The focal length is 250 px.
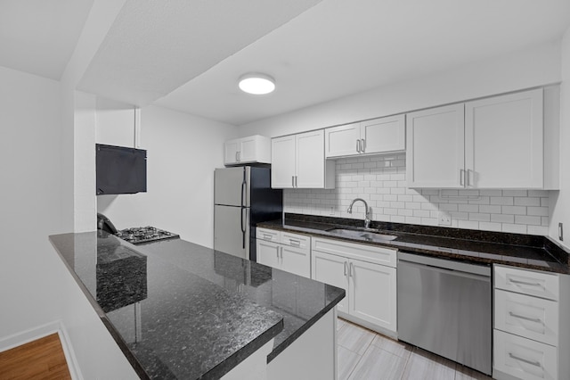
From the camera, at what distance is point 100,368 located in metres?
1.02

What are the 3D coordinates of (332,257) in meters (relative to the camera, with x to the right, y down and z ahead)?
(0.51, 0.73, 2.68)

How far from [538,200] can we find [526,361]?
125cm

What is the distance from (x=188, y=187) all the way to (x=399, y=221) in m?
2.80

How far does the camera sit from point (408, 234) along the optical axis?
271 cm

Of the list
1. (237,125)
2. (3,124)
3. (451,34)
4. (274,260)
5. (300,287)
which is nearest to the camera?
(300,287)

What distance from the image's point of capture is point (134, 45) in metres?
1.16

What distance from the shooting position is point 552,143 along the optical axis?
6.03ft

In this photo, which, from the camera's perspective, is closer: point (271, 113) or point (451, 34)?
point (451, 34)

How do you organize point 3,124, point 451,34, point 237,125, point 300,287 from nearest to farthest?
point 300,287
point 451,34
point 3,124
point 237,125

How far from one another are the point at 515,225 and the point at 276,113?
292cm

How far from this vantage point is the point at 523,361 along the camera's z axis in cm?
172

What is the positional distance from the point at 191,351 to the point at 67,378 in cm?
233

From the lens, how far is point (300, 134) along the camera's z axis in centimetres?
333

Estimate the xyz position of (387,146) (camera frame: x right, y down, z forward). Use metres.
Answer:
(1.08, -0.45, 2.60)

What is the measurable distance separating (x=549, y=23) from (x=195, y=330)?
2631 mm

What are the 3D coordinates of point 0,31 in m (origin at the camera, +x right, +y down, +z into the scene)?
(-1.89, -1.05, 1.64)

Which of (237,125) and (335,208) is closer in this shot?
(335,208)

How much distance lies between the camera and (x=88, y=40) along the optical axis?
1.40 meters

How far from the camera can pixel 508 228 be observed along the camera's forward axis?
7.24ft

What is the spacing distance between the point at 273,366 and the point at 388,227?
2381 mm

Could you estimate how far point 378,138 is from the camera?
2.67 m

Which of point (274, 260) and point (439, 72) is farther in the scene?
point (274, 260)
